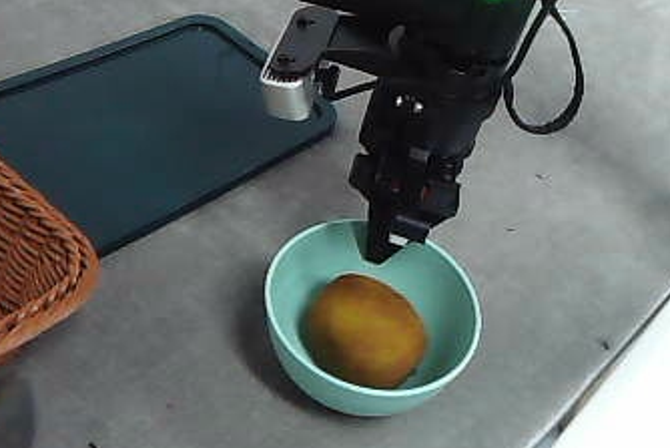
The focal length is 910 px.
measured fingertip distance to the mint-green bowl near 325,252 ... 16.6 in.
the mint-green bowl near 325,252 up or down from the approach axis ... Down.
